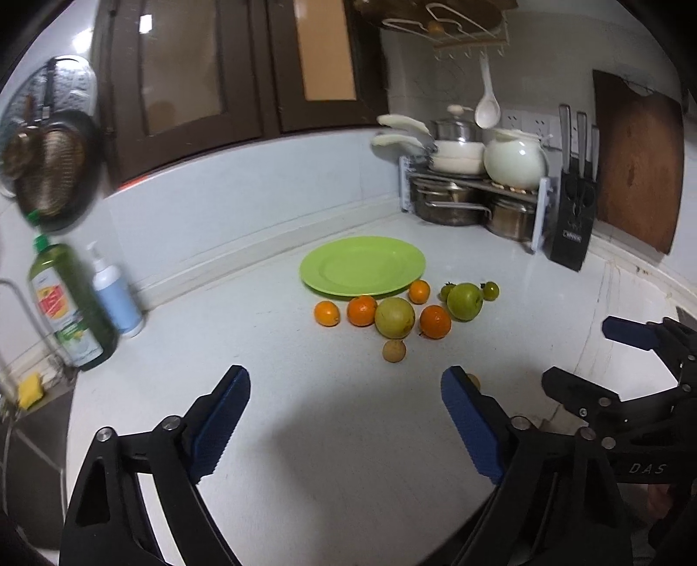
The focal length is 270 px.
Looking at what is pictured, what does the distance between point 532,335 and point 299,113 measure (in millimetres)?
660

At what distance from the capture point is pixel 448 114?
59.5 centimetres

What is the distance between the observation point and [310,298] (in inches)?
16.66

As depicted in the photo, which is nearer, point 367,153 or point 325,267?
point 325,267

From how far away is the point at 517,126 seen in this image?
0.51 meters

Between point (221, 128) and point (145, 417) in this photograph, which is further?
point (221, 128)

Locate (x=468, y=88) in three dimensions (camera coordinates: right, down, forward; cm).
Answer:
(33.8, -57.0, 51.0)

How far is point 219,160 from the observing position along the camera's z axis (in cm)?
43.5

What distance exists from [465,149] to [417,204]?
20.8 cm

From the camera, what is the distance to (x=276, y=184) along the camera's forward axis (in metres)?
0.53

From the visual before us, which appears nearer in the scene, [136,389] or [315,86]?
[136,389]

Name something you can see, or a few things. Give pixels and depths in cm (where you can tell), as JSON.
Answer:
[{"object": "small green fruit", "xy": [447, 290]}, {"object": "green dish-soap bottle", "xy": [70, 304]}, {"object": "small brown round fruit", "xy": [474, 381]}, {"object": "white tabletop", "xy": [304, 413], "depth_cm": 24.9}]

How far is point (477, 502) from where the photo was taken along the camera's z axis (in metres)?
0.15

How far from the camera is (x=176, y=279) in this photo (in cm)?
46.5

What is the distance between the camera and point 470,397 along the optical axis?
82 mm

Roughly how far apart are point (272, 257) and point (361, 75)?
0.58 m

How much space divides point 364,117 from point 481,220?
433 mm

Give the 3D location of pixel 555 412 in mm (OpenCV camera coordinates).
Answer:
(218, 122, 195)
